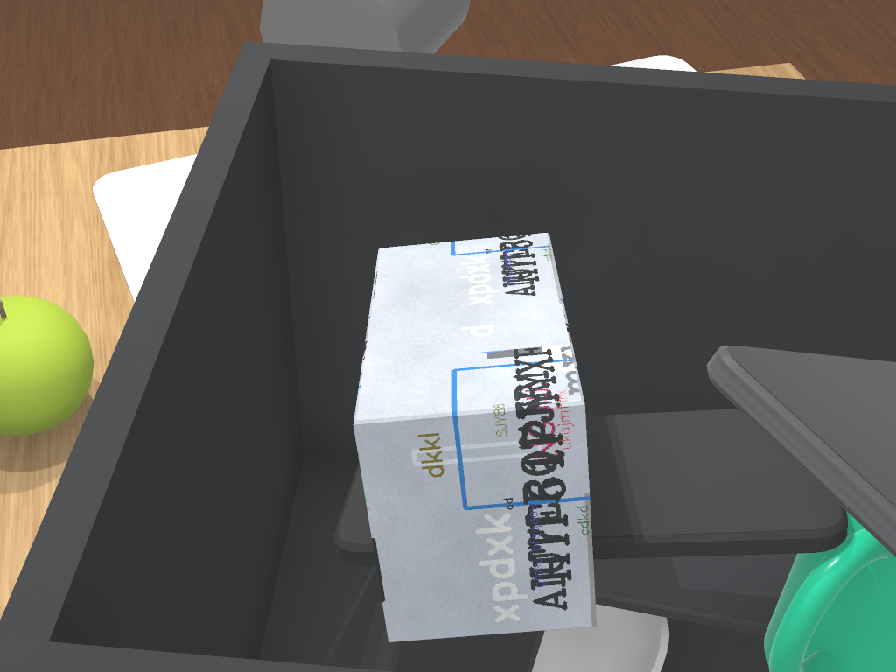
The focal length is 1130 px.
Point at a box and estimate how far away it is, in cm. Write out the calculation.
Position in the image: (474, 442)
Edges: (357, 446), (585, 428)
Size in the image = √((585 − 357)² + (446 − 428)²) = 229 px
Real size ≈ 6.2 cm
Distance from the camera = focal length × real size ÷ size in the image = 1130 × 6.2 ÷ 229 = 30.6 cm
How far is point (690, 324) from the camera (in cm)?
47.4
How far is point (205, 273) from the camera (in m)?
0.335
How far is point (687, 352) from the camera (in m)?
0.485
